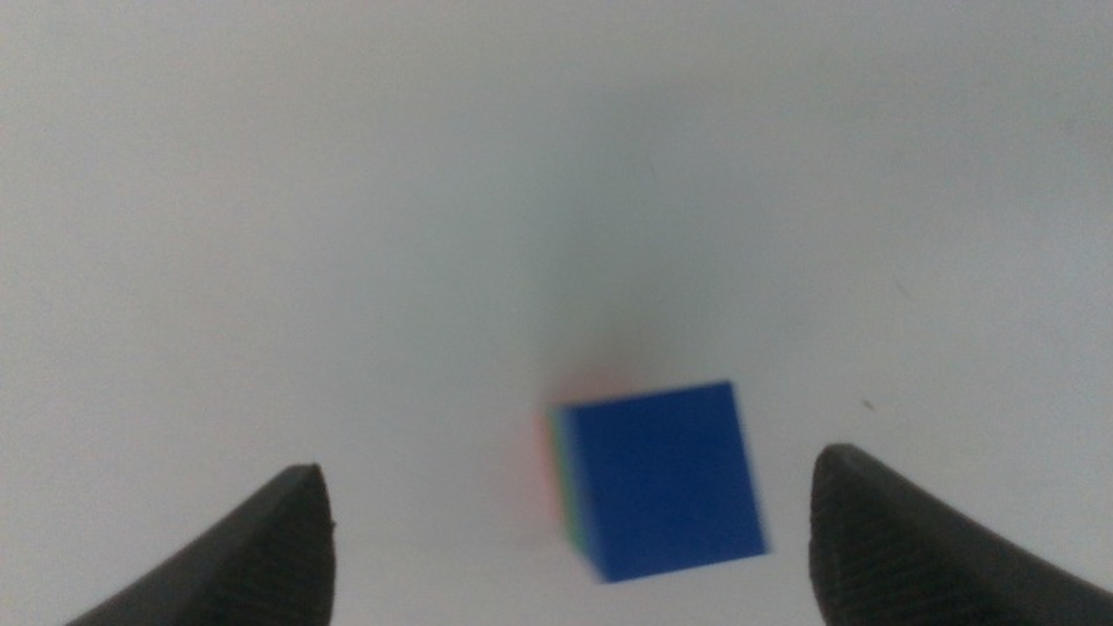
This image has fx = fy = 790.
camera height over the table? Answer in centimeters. 37.0
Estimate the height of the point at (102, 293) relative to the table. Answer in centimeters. 0.0
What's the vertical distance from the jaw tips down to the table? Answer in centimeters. 24.9
